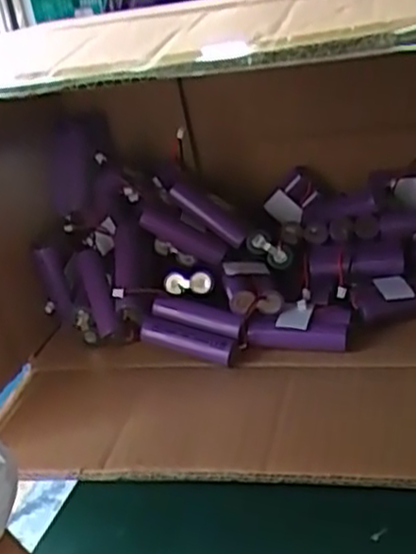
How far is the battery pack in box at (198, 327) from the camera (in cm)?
48.8
